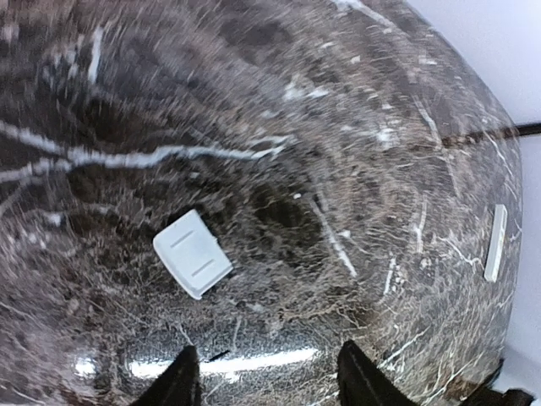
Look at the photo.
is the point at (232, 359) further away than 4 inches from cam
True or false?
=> true
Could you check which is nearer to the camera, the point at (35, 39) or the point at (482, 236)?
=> the point at (35, 39)
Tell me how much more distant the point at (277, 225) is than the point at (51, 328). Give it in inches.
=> 3.0 inches
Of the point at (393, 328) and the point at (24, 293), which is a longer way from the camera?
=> the point at (393, 328)
